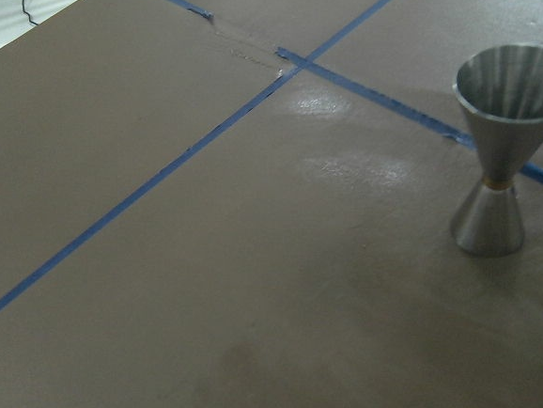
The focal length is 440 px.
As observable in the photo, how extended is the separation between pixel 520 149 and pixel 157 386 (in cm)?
25.3

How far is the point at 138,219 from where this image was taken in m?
0.353

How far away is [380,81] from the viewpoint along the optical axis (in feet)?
1.160

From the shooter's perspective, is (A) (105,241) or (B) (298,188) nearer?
(B) (298,188)

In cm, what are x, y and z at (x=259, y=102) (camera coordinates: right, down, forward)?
(-1.0, -8.9, 38.3)

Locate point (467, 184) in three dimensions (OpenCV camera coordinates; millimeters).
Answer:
(128, -13, 283)

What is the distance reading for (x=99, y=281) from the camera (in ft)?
1.092

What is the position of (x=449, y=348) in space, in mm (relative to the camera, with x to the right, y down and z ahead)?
(97, 79, 237)

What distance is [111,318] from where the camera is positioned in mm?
313

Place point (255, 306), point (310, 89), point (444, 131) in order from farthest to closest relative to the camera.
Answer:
1. point (310, 89)
2. point (444, 131)
3. point (255, 306)

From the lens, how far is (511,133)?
21.6 cm

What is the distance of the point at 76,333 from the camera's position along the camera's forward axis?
315 mm

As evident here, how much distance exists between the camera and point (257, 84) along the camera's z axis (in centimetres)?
39.7

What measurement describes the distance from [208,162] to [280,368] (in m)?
0.178

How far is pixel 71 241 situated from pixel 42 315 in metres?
0.062

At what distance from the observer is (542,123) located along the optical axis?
20.8cm

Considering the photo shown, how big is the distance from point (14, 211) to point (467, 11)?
43.7 centimetres

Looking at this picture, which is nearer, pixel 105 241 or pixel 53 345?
pixel 53 345

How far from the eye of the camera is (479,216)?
26.2 cm

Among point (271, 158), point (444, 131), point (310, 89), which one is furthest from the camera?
point (310, 89)

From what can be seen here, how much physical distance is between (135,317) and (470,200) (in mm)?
237

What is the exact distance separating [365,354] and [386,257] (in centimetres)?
6.1

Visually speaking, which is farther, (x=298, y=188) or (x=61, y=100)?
(x=61, y=100)
